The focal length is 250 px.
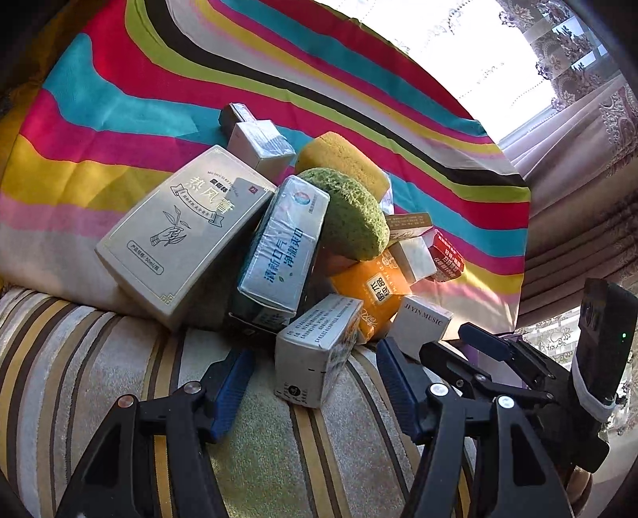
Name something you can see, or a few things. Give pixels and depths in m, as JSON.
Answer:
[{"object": "large beige box", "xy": [180, 231], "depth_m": 0.099}, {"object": "white barcode box", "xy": [315, 355], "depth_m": 0.093}, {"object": "green sponge", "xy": [351, 217], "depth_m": 0.135}]

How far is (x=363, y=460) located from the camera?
3.48 inches

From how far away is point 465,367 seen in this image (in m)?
0.122

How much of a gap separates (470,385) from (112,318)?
0.686ft

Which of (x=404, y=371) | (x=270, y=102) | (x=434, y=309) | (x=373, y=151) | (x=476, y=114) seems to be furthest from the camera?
(x=476, y=114)

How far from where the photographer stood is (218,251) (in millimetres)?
107

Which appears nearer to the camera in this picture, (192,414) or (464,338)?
(192,414)

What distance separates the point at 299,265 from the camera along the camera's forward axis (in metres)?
0.100

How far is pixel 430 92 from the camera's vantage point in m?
0.457

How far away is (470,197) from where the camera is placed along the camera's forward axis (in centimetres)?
46.1

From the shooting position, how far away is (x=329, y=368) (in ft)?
0.324

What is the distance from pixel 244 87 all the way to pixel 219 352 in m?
0.307

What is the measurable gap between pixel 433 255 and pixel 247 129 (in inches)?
8.27

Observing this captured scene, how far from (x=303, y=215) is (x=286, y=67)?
1.291 feet

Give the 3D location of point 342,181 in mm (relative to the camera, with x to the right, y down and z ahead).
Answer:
(16, -53, 131)

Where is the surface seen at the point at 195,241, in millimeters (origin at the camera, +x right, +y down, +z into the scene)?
(-54, -16, 102)

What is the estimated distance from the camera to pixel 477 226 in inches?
17.33

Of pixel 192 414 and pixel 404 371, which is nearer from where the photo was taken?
pixel 192 414
